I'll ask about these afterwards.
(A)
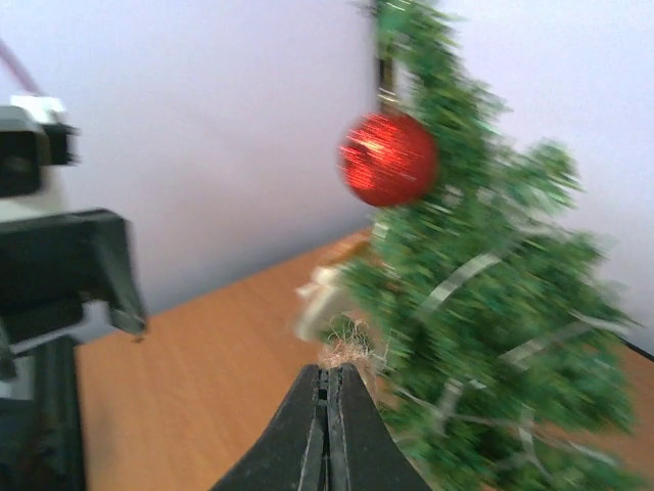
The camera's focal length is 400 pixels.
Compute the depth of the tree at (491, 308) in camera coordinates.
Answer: Approx. 22 centimetres.
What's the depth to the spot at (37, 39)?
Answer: Approx. 53 centimetres.
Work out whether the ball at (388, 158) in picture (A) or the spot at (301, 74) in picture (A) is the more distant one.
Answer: The spot at (301, 74) in picture (A).
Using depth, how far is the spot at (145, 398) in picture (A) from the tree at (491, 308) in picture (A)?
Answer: Approx. 54 centimetres.
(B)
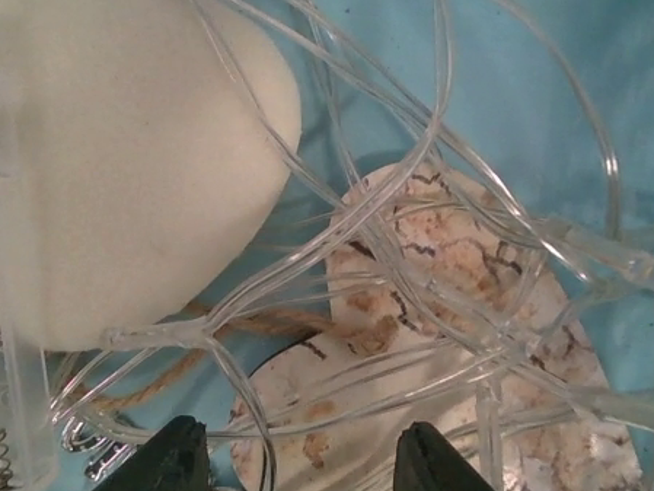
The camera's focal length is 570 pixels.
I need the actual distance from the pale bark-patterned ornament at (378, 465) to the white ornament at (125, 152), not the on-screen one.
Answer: Approx. 8 centimetres.
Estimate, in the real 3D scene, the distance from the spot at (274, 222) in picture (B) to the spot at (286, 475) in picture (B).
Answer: Approx. 5 centimetres.
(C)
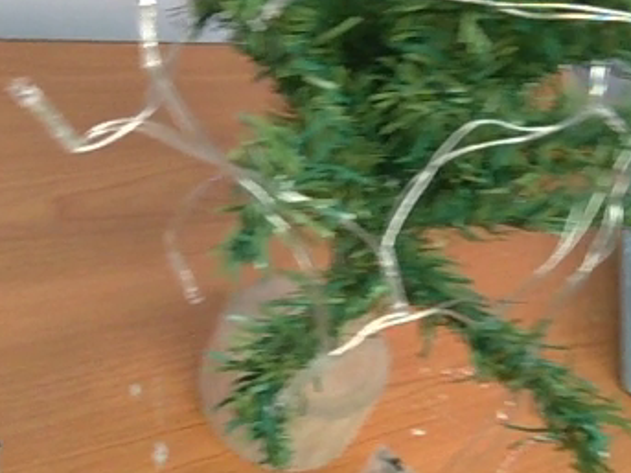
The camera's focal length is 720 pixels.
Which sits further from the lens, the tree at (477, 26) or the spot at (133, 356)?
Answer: The spot at (133, 356).
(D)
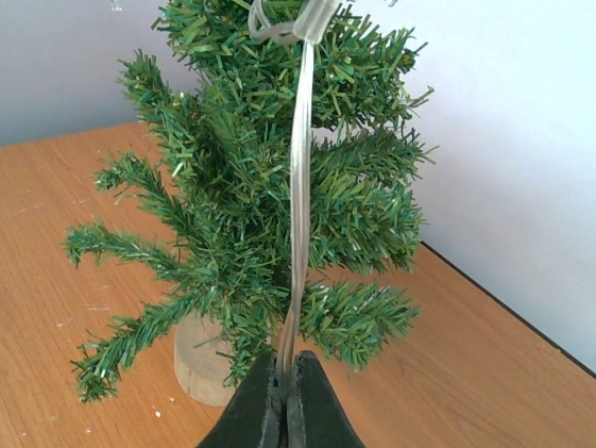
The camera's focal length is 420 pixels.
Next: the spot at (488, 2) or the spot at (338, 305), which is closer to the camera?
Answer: The spot at (338, 305).
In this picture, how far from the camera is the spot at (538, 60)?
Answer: Approx. 47 centimetres.
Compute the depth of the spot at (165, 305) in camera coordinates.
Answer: Approx. 31 centimetres.
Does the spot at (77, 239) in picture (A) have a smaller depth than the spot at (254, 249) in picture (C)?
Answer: Nope.
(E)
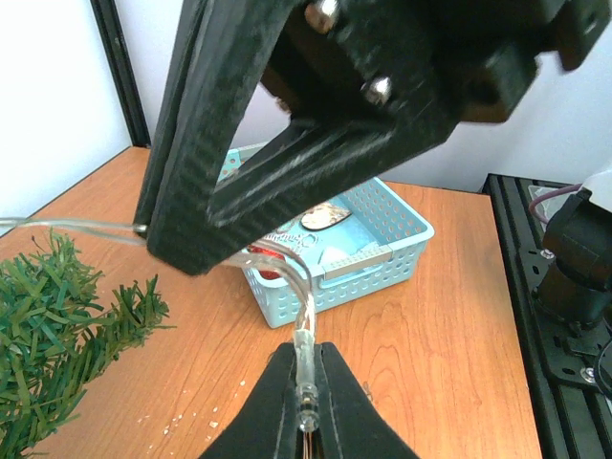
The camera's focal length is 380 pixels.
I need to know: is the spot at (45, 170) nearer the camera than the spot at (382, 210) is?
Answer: Nope.
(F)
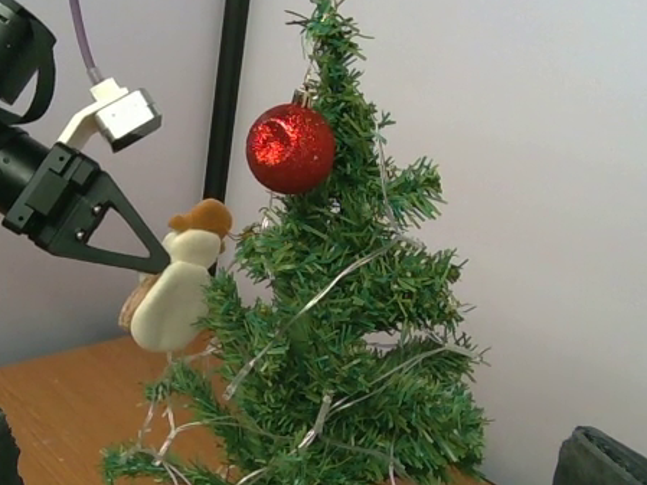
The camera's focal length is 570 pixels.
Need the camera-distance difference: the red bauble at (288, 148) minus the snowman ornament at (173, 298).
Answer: Approx. -11 centimetres.
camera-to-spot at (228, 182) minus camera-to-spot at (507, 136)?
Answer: Approx. 31 centimetres.
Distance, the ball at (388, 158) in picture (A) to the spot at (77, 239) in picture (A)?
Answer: Approx. 19 centimetres.
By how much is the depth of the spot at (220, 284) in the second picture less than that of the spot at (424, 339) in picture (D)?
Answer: 40 centimetres.
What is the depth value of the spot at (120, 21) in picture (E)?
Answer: Approx. 69 centimetres.
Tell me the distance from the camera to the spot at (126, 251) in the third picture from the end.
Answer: Approx. 32 centimetres.
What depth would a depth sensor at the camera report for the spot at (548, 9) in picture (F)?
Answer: Approx. 63 centimetres.
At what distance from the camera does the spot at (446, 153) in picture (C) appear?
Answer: Approx. 23 centimetres.
